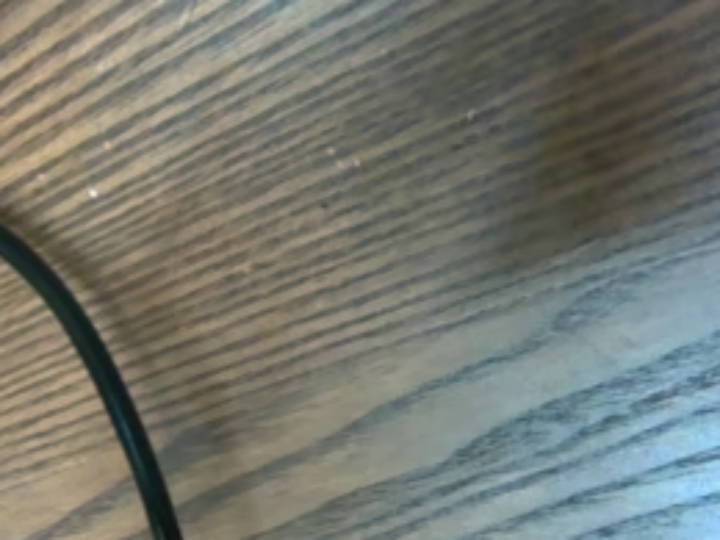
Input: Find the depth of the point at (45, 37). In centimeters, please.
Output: 14 cm
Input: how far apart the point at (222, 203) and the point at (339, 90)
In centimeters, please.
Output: 3 cm
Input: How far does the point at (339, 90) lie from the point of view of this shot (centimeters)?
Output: 14 cm
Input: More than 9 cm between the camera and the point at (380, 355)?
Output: Yep
